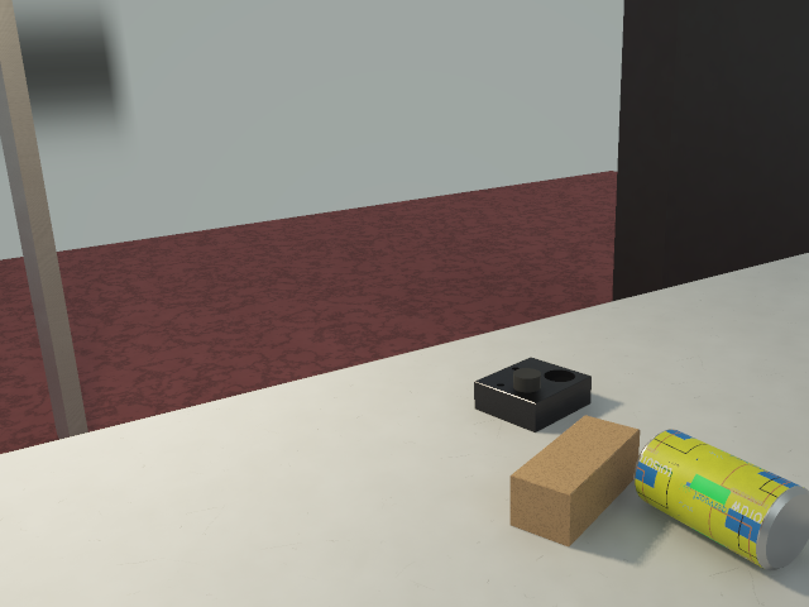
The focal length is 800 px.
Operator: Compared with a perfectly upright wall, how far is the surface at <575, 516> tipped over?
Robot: 0°
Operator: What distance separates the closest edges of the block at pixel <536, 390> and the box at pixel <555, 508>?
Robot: 0.069 metres
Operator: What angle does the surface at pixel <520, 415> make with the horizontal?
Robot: 90°
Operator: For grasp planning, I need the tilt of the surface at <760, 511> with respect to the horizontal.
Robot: 50°
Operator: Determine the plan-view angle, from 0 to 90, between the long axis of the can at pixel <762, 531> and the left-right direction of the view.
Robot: 58°
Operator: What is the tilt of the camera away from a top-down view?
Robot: 72°
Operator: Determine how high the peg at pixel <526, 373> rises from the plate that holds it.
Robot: 0.015 metres
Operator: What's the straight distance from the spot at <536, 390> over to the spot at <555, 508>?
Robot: 0.220 metres
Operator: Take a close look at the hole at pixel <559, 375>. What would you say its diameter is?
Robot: 0.034 metres
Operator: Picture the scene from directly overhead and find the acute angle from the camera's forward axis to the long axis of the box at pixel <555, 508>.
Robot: 39°
